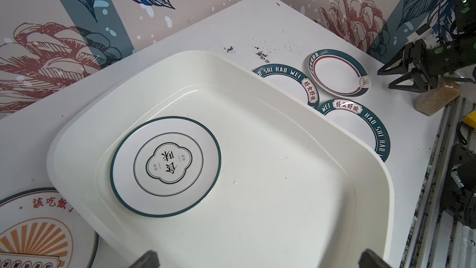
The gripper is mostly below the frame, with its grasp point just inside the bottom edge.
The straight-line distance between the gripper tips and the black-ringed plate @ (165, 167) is 318 millimeters.
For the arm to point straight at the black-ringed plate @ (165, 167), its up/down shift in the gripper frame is 113 millimeters down.
